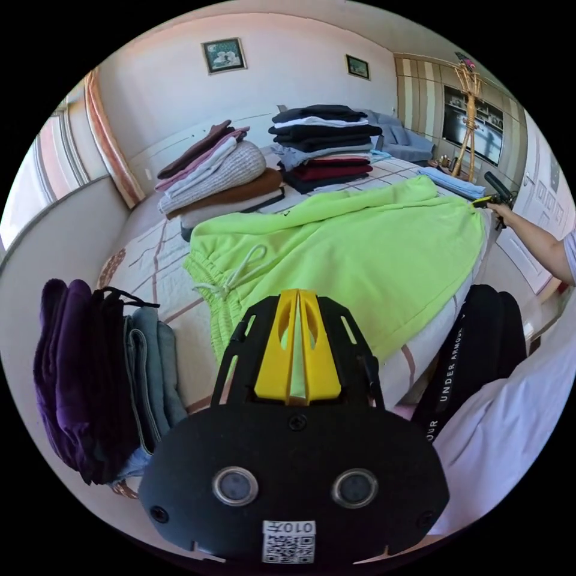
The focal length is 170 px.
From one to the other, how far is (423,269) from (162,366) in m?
0.59

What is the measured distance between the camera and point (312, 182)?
2.043ft

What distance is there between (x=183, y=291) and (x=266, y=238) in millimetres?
268

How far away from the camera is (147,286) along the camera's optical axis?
1.487 feet

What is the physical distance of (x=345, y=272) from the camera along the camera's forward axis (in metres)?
0.33

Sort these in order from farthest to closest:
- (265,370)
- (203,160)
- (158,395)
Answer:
(203,160) > (158,395) > (265,370)

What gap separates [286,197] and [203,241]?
41.5cm

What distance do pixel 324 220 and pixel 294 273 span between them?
0.700 ft

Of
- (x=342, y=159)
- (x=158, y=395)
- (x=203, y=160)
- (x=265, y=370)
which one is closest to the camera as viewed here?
(x=265, y=370)

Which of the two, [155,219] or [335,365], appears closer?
[335,365]

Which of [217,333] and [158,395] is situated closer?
[158,395]

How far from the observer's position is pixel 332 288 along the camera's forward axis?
1.040 feet

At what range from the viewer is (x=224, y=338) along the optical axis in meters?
0.27

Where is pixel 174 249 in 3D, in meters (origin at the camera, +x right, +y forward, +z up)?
(-0.435, 0.541, 0.166)

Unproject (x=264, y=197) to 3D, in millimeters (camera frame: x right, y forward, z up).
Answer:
(-93, 570, 363)

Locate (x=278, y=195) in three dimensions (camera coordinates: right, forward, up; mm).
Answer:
(-43, 599, 385)

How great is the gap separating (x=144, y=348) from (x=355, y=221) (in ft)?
1.87

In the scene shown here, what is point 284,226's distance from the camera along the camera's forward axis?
0.42m

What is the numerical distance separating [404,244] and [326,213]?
0.23m

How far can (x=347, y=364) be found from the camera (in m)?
0.07

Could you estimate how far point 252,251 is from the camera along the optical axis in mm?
358

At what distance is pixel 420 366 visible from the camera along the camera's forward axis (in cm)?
26.5

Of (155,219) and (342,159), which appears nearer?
(342,159)
